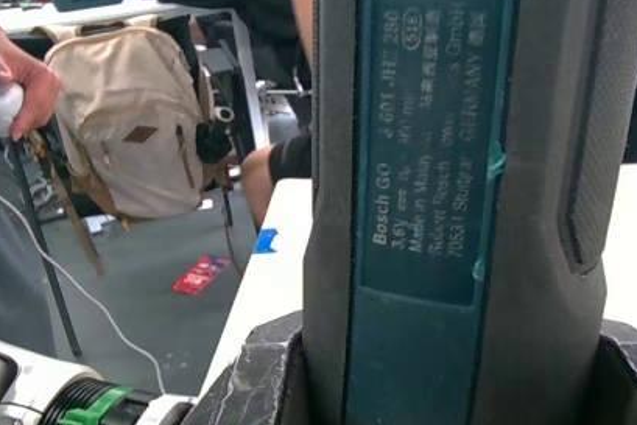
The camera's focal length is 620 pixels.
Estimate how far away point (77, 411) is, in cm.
25.4
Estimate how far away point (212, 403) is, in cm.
6.7
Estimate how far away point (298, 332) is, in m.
0.08
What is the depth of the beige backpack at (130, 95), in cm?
127.8
